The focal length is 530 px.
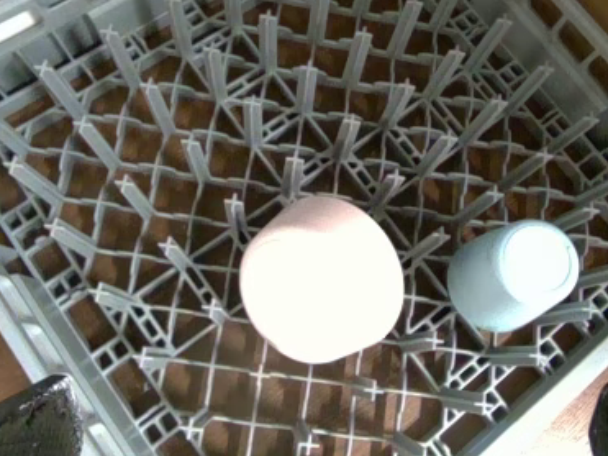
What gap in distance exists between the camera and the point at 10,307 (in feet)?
1.15

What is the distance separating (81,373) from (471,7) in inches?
18.77

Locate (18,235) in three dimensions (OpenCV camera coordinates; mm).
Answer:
(-230, 6, 439)

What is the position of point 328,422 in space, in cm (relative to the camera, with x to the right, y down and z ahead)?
(2.0, 15.4, 42.7)

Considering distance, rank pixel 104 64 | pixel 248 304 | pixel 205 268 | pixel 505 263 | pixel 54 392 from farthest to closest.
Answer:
pixel 104 64 > pixel 205 268 > pixel 248 304 > pixel 505 263 > pixel 54 392

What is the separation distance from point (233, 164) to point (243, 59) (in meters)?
0.10

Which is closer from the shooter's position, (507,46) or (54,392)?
(54,392)

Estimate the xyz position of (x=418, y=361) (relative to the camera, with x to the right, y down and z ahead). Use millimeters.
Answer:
(95, 110, 438)

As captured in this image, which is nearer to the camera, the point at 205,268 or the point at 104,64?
the point at 205,268

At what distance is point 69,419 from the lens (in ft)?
0.32

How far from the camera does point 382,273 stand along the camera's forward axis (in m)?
0.36

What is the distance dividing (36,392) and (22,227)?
0.40 metres

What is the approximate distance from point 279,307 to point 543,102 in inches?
13.21

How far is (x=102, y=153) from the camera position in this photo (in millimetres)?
430

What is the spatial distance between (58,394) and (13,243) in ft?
1.29

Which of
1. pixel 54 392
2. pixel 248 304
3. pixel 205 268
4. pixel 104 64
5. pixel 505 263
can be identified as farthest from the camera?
pixel 104 64

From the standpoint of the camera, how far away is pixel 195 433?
412 mm

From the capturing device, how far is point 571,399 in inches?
16.84

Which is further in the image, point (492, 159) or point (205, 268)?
point (492, 159)

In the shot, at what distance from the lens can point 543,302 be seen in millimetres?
347

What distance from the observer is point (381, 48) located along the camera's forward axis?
0.51 metres

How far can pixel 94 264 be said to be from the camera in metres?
0.45

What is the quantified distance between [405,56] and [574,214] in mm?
212
